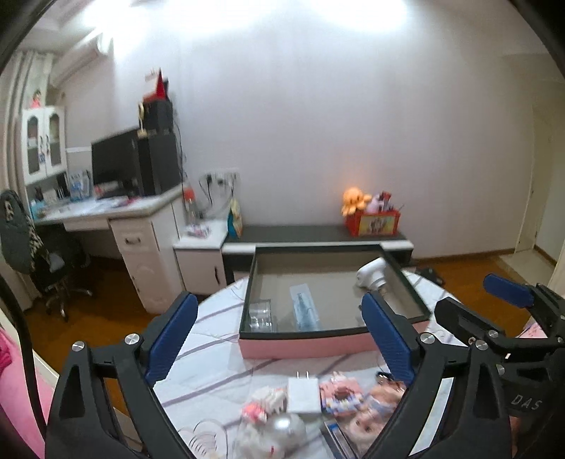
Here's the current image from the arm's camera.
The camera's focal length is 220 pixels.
Range to pixel (x=289, y=338) in cm? A rough figure will do. Say it as you would aloud. -> Twenty-four centimetres.
Range to pixel (x=277, y=108) in cm? A rough figure will do. Say it as you would aloud. -> One hundred nineteen centimetres.
Range to pixel (x=216, y=60) in cm? A rough figure will do. Say it as you would aloud. -> One hundred four centimetres.
Range to pixel (x=451, y=248) in cm? A rough figure will do. Say it as you would aloud. -> One hundred fifty-five centimetres.
